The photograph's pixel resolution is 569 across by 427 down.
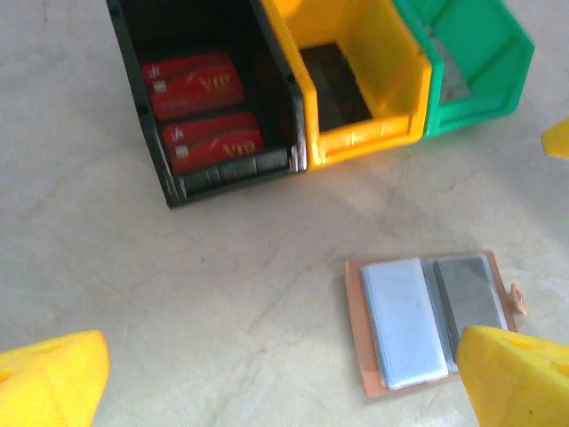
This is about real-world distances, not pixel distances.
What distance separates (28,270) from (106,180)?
0.301 feet

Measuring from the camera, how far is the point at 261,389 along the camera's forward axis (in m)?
0.267

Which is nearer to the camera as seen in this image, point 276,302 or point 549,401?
point 549,401

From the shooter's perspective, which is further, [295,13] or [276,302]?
[295,13]

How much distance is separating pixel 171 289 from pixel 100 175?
118 mm

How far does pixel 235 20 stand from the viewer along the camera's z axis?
1.072ft

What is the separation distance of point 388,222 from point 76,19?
37.0cm

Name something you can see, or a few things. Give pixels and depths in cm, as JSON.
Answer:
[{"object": "dark card", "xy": [333, 84], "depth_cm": 36.7}, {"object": "black bin", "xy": [227, 174], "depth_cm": 27.9}, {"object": "yellow bin", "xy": [364, 142], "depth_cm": 31.4}, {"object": "green bin", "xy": [471, 62], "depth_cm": 38.3}]

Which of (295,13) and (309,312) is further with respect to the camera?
(295,13)

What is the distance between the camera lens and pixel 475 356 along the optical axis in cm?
8.6

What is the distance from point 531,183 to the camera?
37.4 centimetres

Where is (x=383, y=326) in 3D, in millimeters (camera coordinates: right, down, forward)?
(83, 89, 276)

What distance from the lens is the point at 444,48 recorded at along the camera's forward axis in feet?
1.332

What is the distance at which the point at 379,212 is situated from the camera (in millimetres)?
333

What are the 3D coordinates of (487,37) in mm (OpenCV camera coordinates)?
(219, -185, 362)

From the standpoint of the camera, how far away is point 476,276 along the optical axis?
0.317m

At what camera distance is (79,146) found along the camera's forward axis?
30.6cm

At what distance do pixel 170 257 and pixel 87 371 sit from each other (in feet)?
0.683
